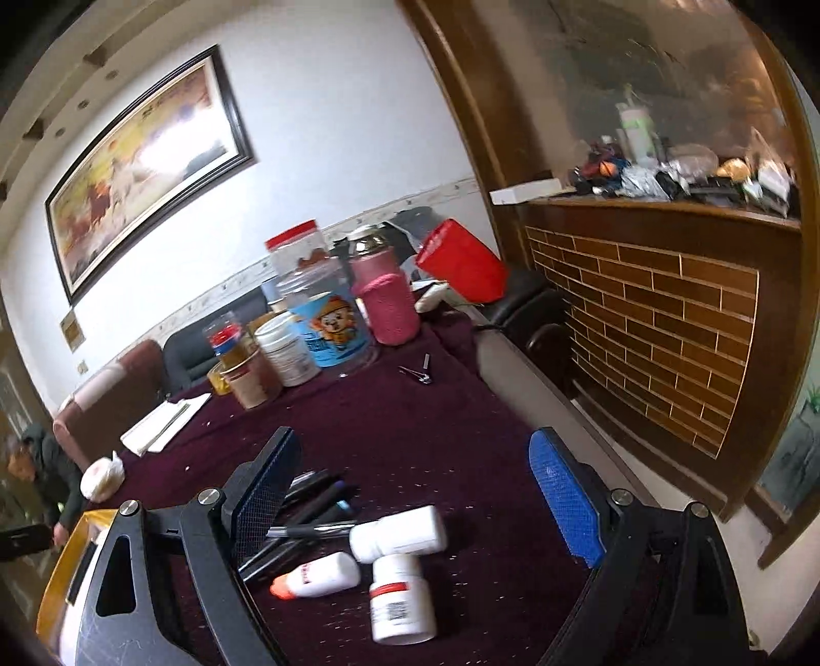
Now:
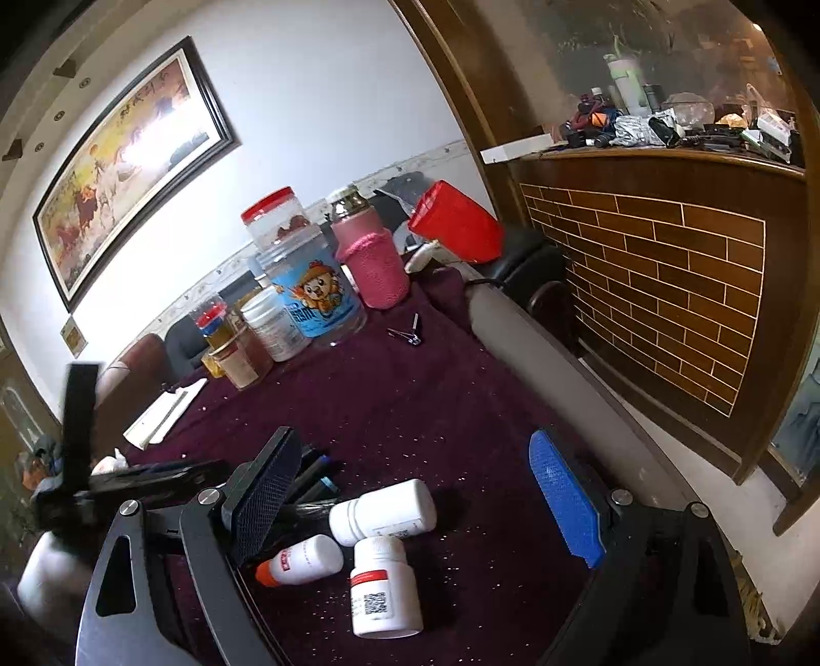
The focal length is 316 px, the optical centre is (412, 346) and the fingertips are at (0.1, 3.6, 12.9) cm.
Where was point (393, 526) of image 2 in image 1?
[410, 546]
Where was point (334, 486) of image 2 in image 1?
[350, 509]
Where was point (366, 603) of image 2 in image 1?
[388, 610]
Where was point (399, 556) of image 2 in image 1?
[416, 571]
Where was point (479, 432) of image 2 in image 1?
[486, 466]
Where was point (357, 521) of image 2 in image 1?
[377, 541]
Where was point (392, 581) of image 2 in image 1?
[411, 592]
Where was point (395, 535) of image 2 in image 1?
[412, 553]
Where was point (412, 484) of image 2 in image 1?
[428, 509]
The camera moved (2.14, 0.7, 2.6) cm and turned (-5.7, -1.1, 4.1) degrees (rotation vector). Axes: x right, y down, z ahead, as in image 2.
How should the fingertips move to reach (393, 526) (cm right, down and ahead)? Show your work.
Same point in image 1: (410, 546)
Lens distortion: too large to triangulate
Depth by eye: about 15.4 cm
Right of the camera: about -1.0 cm
Down from the camera: about 10.0 cm
Offset = (right, down, depth) - fingertips = (-1.0, 10.0, 15.4) - (0.1, 3.6, 12.9) = (-1.1, 6.4, 2.5) cm
If I closed now, would that point be between the fingertips? no
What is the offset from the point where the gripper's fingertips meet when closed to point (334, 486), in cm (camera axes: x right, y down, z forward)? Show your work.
Same point in image 1: (350, 509)
Lens distortion: significant, but it mostly cancels in the depth
Corrected for the turn = (350, 509) rotated by (5.7, 1.1, -4.1) degrees = (369, 474)
Parallax in x = 369 - 334 = 35 px
Pixels from centre = 369 - 412 = -43 px
Depth = (focal length * move right - pixels from centre * move ahead) / parallax = (316 * 2.14 - (-43) * 2.6) / 35 = (676.24 - (-111.8)) / 35 = 788.04 / 35 = 22.5 cm
Right of the camera: about -6.1 cm
Down from the camera: about 11.0 cm
Offset = (right, down, depth) - fingertips = (-6.1, 11.0, 22.5) - (0.1, 3.6, 12.9) = (-6.2, 7.4, 9.6) cm
If I closed now, would that point be between the fingertips? no
